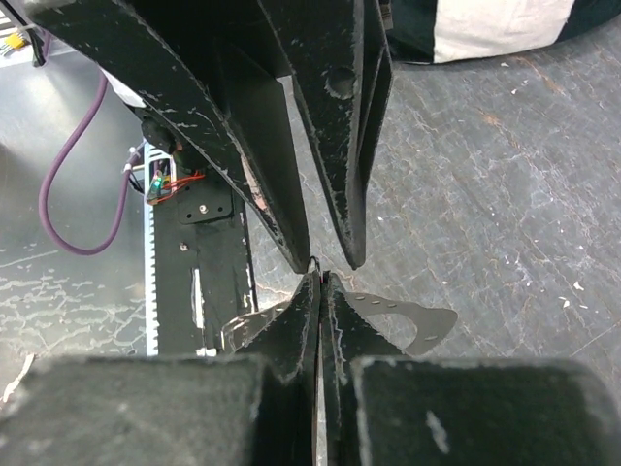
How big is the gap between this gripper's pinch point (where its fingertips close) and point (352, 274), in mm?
335

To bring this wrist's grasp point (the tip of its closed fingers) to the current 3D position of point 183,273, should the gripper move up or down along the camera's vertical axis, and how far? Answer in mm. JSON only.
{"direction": "down", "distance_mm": 31}

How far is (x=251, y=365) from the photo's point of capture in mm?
35

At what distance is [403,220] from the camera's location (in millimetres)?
497

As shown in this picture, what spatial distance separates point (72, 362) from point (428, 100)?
583 mm

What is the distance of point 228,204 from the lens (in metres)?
0.527

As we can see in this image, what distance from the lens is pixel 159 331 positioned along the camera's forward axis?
1.580ft

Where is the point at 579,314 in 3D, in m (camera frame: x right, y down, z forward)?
(0.285, 0.086, 0.430)

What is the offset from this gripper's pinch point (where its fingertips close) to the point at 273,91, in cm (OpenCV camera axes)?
(-1.8, -7.1, 1.1)

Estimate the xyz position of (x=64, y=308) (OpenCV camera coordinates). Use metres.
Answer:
(-0.293, 0.090, 0.509)

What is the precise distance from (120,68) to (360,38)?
2.28 inches

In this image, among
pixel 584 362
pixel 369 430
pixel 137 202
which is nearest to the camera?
pixel 369 430

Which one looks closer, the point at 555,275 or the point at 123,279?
the point at 555,275

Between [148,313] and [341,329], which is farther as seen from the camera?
[148,313]

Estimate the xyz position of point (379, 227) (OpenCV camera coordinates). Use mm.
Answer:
(83, -6, 497)

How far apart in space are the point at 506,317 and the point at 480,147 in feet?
0.705

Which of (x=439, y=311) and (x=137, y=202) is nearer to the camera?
(x=439, y=311)

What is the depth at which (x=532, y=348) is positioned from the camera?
0.424 metres

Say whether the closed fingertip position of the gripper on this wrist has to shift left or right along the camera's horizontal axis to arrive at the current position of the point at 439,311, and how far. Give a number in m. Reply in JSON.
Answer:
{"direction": "right", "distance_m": 0.136}

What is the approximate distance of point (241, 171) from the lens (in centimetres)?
13.4

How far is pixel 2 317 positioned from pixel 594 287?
68.3cm

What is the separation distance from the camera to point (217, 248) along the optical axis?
1.681ft

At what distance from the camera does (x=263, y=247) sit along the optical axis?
50.8 centimetres

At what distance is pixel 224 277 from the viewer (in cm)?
49.8

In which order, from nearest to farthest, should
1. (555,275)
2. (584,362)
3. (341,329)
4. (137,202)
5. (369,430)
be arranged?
1. (369,430)
2. (341,329)
3. (584,362)
4. (555,275)
5. (137,202)

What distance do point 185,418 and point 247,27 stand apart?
0.403 ft

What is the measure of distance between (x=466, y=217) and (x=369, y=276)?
135 mm
